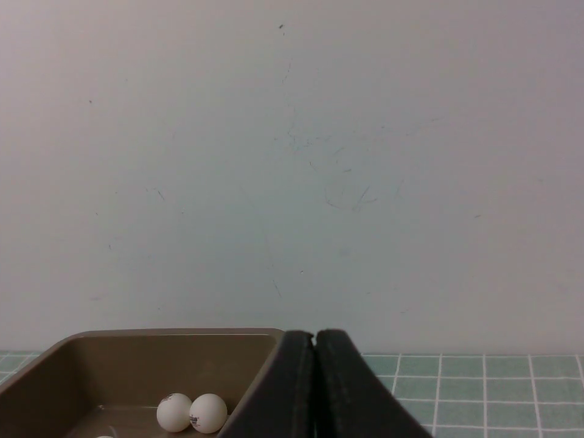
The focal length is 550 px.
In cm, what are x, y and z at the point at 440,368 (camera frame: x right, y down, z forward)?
(17.3, 17.4, 64.1)

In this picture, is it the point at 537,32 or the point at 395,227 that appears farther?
the point at 395,227

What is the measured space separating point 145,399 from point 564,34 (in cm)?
60.0

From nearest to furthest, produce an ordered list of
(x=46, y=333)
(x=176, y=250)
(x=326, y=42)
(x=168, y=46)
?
(x=326, y=42) < (x=168, y=46) < (x=176, y=250) < (x=46, y=333)

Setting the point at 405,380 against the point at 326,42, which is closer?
the point at 326,42

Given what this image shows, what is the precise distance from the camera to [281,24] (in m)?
0.570

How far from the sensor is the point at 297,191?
64.1 centimetres

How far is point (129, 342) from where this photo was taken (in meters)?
0.664

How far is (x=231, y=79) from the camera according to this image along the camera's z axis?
2.000ft

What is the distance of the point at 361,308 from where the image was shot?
2.234 ft

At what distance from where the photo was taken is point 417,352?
2.238 ft

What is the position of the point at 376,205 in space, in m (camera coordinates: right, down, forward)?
(0.095, -0.015, 0.621)

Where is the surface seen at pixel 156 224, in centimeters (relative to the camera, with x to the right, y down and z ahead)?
(-17.6, 0.7, 71.7)

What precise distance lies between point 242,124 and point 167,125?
9.5cm

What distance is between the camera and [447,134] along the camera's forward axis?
1.861 ft

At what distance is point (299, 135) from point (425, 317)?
0.264 m

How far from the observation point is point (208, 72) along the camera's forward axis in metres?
0.614

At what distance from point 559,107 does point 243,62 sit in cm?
32.2

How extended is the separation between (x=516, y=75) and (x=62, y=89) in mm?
512

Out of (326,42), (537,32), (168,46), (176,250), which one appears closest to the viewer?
(537,32)

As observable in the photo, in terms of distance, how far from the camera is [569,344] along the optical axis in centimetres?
62.2

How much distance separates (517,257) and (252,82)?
346 mm
